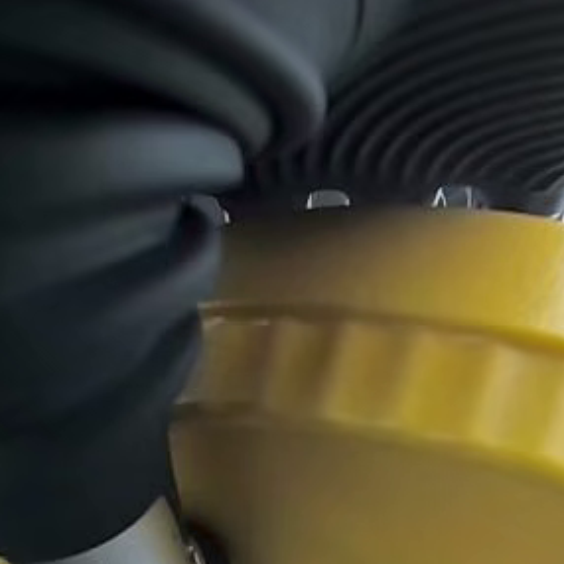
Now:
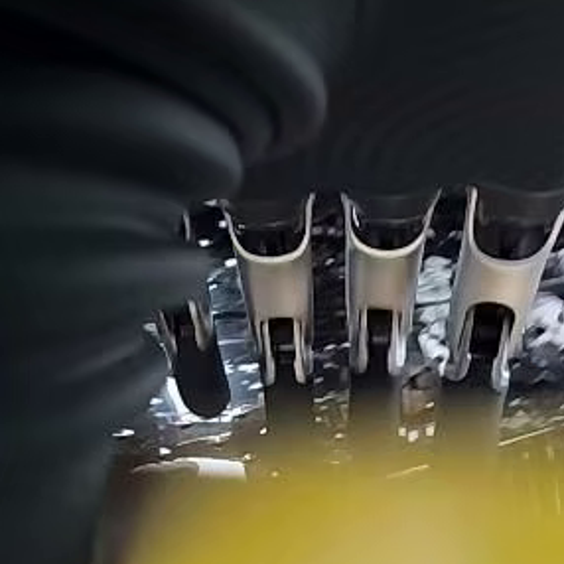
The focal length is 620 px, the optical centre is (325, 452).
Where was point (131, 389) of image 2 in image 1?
on the gripper
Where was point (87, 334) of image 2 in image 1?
on the gripper
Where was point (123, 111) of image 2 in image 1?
on the gripper
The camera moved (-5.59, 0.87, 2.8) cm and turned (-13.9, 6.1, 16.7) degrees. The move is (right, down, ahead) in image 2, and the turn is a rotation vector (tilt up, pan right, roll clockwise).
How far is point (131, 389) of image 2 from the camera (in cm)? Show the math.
Match in image 1: it moves with the camera, so can't triangulate
Depth: about 6.4 cm
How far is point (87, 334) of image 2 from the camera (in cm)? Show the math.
Match in image 1: it moves with the camera, so can't triangulate
Depth: about 5.6 cm
